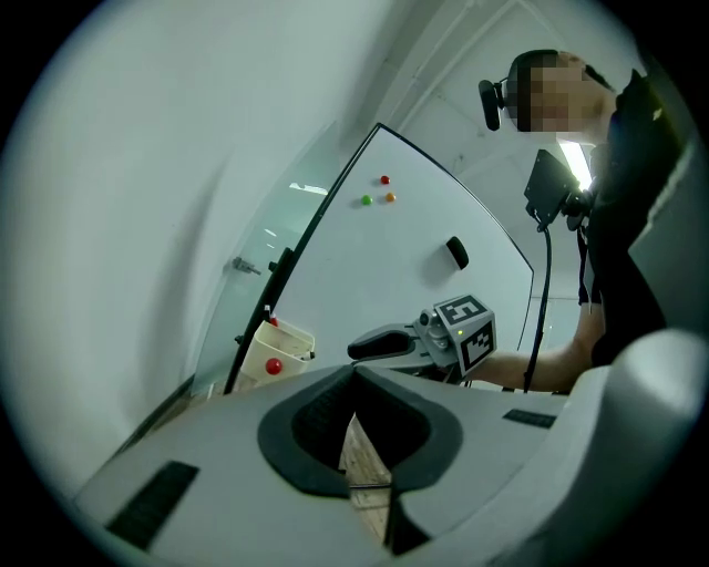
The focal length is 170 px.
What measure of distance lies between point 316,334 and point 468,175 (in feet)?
9.925

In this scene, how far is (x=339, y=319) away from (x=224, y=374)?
1411mm

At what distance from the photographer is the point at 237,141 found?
43.9 cm

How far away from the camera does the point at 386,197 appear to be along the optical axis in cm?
46.0

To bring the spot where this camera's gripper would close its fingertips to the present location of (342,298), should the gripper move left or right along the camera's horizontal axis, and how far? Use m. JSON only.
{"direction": "left", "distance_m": 0.034}

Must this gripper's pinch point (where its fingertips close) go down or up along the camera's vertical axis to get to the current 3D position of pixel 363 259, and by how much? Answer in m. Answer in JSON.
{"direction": "up", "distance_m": 0.109}

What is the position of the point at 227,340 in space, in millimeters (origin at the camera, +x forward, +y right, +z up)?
(1005, -904, -432)

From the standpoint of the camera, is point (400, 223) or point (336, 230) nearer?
point (336, 230)

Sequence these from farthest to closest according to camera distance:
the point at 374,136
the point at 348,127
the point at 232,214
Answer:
the point at 348,127
the point at 232,214
the point at 374,136

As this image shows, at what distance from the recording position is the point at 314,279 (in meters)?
0.403

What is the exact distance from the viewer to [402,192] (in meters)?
0.477

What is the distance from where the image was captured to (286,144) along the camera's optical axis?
779mm

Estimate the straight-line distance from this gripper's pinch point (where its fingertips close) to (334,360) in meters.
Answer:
0.336

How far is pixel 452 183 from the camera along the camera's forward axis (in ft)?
1.771

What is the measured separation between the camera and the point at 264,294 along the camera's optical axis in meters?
0.359

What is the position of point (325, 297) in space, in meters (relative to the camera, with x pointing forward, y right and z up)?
(0.408, -0.069, -0.041)

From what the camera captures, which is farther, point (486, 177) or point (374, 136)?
point (486, 177)

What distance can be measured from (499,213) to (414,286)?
3.474m

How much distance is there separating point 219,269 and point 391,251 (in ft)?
3.097

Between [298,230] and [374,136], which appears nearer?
[374,136]

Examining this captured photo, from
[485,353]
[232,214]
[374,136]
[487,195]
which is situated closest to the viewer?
[485,353]

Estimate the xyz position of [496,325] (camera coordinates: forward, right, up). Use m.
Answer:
(0.581, 0.621, -0.192)

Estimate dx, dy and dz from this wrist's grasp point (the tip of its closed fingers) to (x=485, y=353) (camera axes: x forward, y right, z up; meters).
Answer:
(0.059, 0.160, -0.039)

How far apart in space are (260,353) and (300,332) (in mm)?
124

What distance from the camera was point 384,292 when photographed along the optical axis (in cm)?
44.8

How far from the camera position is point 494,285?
22.82 inches

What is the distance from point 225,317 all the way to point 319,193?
1310 millimetres
